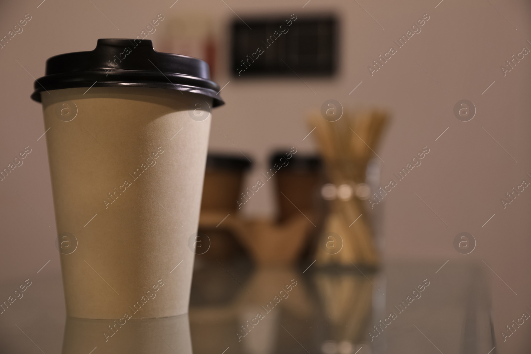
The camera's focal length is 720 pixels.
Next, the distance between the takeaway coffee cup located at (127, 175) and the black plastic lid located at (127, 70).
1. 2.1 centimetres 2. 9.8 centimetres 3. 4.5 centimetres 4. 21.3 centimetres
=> 3. 4.5 centimetres
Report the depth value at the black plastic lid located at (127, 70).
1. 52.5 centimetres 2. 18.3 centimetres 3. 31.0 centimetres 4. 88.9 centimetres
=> 3. 31.0 centimetres
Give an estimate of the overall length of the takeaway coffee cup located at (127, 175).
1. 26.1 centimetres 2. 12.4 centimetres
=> 2. 12.4 centimetres
